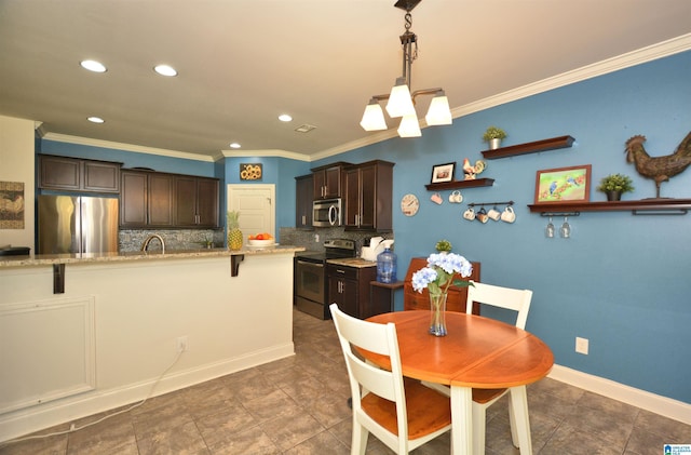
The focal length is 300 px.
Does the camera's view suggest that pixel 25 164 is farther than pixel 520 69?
Yes

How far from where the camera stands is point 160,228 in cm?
502

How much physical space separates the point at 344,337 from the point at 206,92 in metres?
2.72

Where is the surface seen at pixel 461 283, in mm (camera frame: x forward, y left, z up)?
(1534, -592, -286)

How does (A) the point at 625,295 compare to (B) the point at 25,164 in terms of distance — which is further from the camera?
(B) the point at 25,164

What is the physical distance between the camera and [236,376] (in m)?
2.61

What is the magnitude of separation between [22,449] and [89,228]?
3186 mm

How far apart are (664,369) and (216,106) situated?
4453mm

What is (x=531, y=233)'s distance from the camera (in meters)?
2.74

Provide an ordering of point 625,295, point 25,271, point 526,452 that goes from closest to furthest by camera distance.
point 526,452 → point 25,271 → point 625,295

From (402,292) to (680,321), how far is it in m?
2.43

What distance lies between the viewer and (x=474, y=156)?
318cm

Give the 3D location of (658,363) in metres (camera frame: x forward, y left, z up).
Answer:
(2.14, -2.22, -0.97)

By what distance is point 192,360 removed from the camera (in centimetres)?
250

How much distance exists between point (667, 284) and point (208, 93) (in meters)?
4.05

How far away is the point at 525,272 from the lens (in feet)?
9.12

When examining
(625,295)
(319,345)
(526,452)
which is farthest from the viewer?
(319,345)

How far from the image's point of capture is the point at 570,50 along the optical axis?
2193 millimetres

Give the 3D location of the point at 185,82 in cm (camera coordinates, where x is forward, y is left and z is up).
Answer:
(270, 144, 130)

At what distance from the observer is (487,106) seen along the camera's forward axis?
10.1 feet

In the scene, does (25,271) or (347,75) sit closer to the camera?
(25,271)

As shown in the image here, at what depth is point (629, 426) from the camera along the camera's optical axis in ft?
6.46

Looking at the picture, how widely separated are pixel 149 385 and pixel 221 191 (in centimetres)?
369
